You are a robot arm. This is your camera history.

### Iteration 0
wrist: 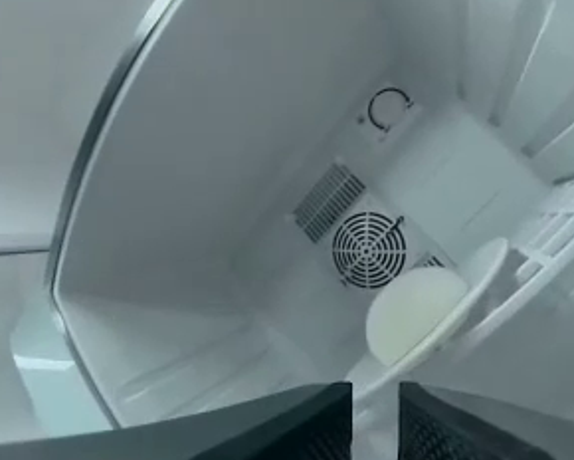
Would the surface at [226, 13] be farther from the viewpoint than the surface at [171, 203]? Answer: nope

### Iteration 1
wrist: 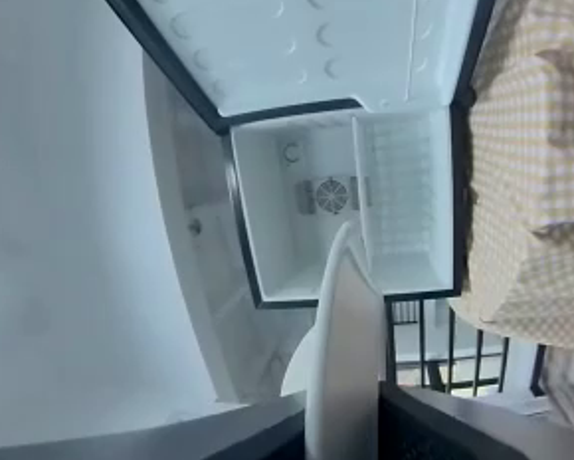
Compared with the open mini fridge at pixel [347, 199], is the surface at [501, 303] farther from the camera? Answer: nope
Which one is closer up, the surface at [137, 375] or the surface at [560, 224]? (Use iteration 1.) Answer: the surface at [560, 224]
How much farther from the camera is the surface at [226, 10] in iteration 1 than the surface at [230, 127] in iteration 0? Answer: 8.3 centimetres
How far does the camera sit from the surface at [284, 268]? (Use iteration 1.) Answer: 76.0 centimetres
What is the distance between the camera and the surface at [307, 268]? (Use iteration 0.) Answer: 34.7 centimetres
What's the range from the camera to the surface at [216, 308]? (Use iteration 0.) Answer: 36.1 centimetres
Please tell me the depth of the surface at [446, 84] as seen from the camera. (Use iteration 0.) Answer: 23.2 centimetres
